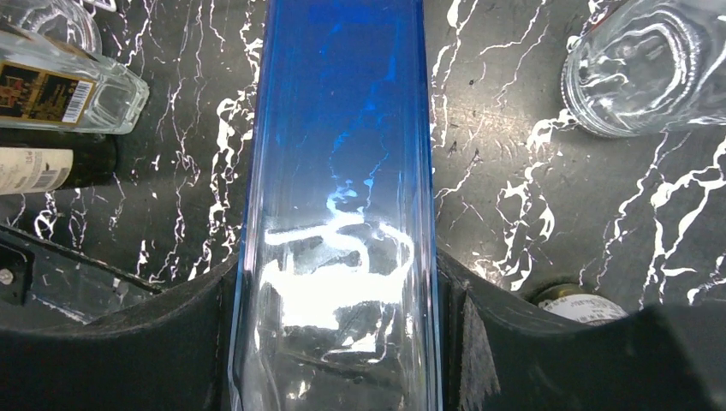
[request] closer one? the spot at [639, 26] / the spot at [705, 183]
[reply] The spot at [639, 26].
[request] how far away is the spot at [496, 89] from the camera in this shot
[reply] ~31.1 cm.
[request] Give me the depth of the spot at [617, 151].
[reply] ~29.9 cm.
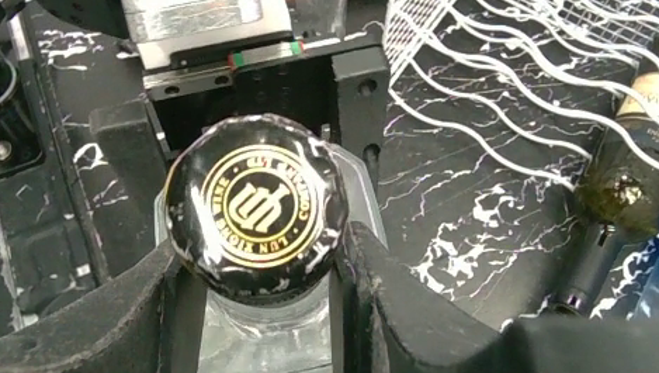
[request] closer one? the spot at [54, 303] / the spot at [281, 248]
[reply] The spot at [281, 248].
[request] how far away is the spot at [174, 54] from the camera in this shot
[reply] ~22.6 cm.
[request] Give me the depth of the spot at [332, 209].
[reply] ~11.6 cm.
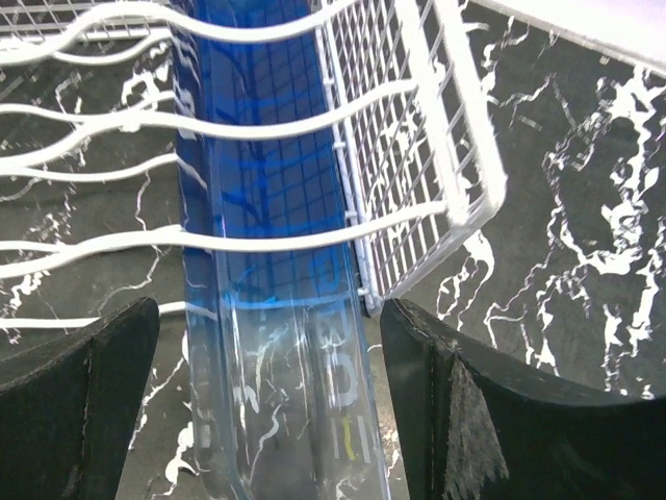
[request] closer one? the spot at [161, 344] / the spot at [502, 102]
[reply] The spot at [161, 344].
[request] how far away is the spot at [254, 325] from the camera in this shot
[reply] ~23.2 cm.
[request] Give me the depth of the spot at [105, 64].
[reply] ~26.9 cm.
